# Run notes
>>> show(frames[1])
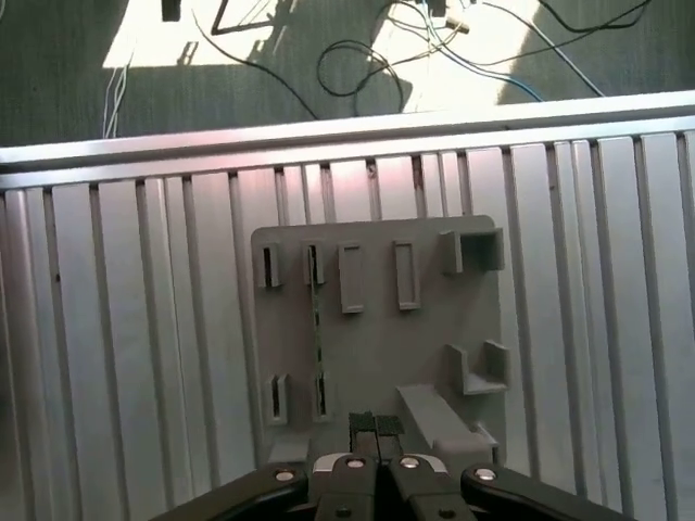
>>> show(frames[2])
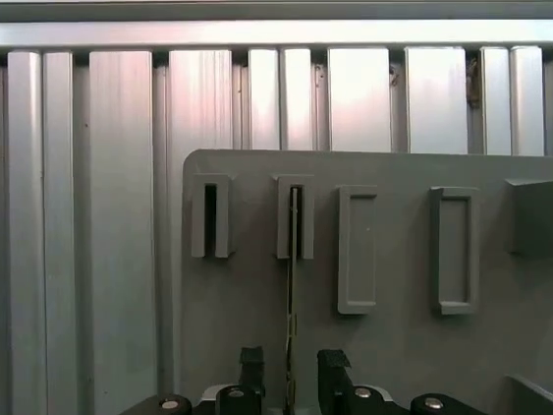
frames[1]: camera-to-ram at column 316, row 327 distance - 14.0 inches
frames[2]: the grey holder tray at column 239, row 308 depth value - 7.2 inches
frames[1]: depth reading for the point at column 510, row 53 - 48.2 inches
